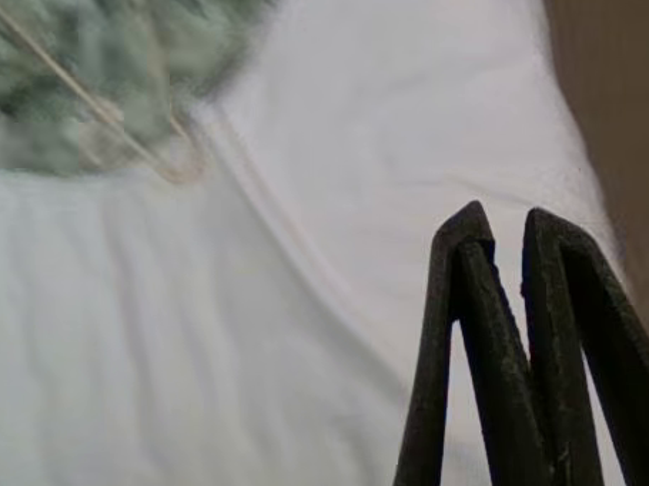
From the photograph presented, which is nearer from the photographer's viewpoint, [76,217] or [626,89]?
[76,217]

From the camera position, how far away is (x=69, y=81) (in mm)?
638

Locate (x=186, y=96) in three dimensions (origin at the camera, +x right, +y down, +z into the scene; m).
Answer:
(-0.089, -0.097, 0.628)

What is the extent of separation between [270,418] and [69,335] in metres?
0.143

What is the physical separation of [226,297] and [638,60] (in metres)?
0.807

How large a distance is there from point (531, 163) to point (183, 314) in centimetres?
25.0

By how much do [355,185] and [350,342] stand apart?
10.4cm

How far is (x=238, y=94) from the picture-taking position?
2.077 feet

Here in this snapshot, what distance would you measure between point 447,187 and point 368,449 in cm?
17.8

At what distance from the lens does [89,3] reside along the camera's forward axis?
64.1 cm

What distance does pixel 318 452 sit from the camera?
0.577 meters

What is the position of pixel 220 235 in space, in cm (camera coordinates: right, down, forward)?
(-6.6, -0.4, 61.6)

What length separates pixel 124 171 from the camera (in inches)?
25.10

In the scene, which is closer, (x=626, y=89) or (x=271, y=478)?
(x=271, y=478)

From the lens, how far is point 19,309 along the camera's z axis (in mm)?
628

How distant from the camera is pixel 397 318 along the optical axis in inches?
22.84

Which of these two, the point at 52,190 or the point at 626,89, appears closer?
the point at 52,190

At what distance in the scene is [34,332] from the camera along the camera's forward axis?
62.2 centimetres

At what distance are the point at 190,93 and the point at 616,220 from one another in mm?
713

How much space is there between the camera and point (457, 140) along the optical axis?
0.613 meters

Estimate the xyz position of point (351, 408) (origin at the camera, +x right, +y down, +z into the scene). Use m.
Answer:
(0.018, 0.104, 0.578)
